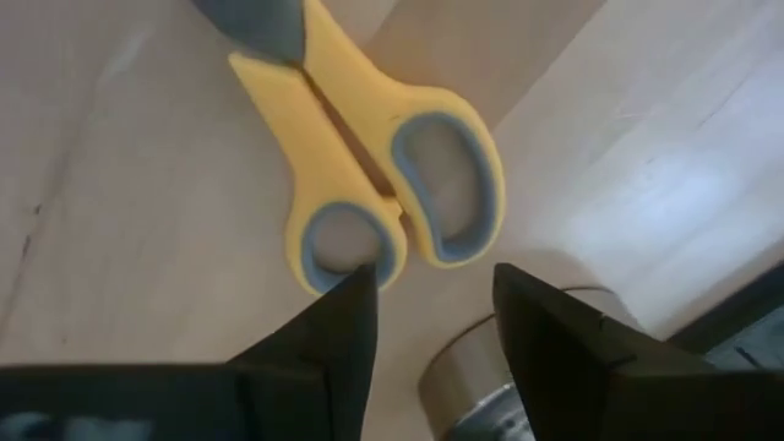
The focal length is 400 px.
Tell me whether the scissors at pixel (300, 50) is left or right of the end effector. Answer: Left
